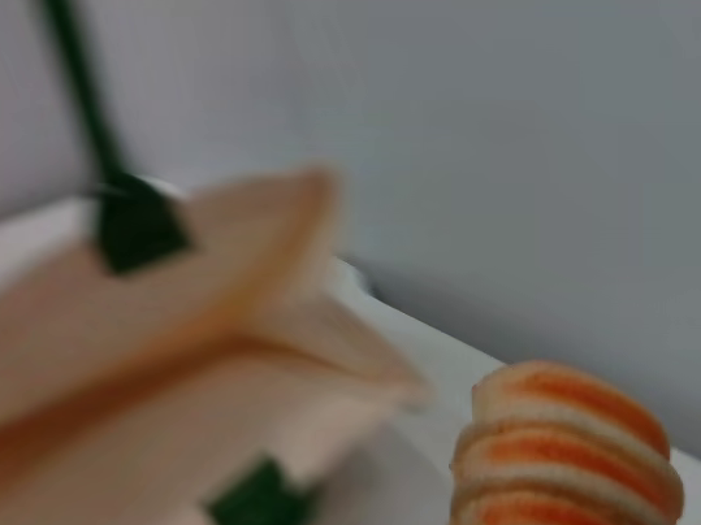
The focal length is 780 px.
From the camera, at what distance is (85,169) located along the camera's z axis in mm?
862

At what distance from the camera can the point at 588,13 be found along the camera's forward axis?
40.4 cm

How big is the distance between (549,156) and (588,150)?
0.090 ft

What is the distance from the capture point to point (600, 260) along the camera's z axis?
18.93 inches

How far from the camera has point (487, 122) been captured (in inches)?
19.14

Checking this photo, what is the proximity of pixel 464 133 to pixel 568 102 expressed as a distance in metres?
0.083

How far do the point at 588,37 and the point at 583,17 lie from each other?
1.0 cm

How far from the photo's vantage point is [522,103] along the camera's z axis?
18.12 inches

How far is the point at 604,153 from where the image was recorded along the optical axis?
43.8 cm

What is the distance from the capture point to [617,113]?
42.0cm

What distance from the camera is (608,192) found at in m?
0.450

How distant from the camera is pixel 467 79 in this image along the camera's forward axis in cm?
48.1

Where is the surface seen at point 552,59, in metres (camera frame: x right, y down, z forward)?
(0.111, -0.112, 0.431)

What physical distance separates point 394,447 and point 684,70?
0.273 metres

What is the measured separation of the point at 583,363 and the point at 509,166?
149 millimetres

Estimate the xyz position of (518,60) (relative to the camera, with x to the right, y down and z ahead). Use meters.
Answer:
(0.096, -0.116, 0.448)

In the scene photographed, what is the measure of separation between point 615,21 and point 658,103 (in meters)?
0.047

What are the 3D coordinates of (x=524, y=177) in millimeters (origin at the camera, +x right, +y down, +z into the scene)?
(109, -53, 488)
